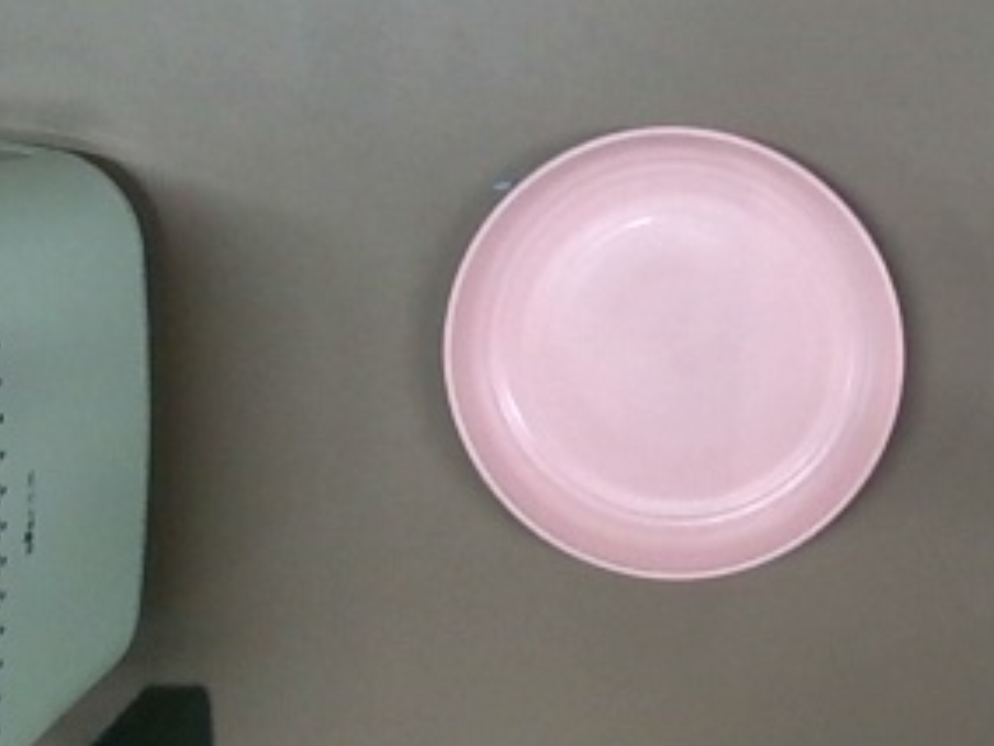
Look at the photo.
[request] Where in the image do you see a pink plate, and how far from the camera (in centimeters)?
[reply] [673, 351], 60.7 cm
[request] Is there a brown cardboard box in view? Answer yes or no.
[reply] no
